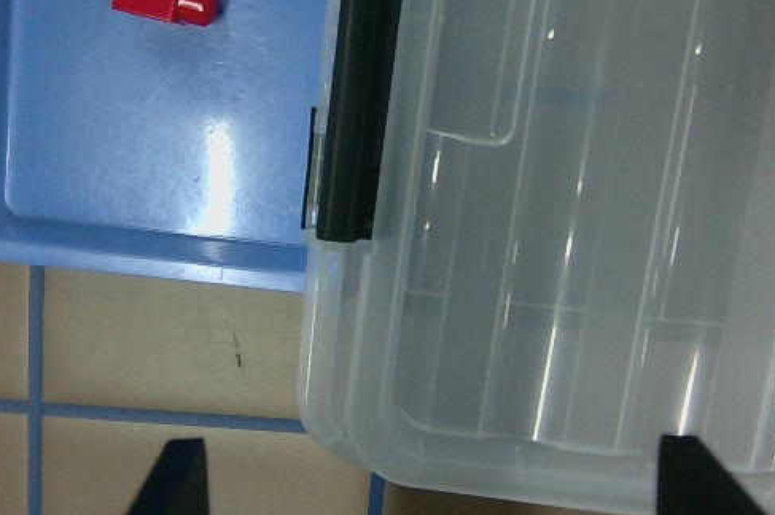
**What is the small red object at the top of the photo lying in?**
The blue tray

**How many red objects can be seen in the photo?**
Just one

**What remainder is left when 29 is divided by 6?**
Dividing 29 by 6 leaves a remainder of 5.

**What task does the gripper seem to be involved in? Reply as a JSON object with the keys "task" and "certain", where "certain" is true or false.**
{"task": "handling a clear plastic container beside a tray", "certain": false}

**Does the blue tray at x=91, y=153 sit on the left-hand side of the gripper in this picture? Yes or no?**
yes

